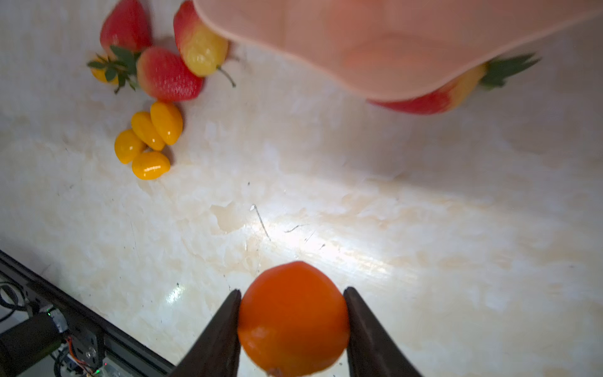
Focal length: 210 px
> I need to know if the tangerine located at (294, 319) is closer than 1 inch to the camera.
no
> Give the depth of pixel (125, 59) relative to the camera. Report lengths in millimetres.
186 millimetres
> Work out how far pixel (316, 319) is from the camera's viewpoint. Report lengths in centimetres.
7.3 centimetres
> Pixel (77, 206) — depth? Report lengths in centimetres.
29.5 centimetres
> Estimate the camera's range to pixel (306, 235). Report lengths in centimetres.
18.4 centimetres
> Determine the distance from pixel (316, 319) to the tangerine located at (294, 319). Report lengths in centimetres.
0.8 centimetres
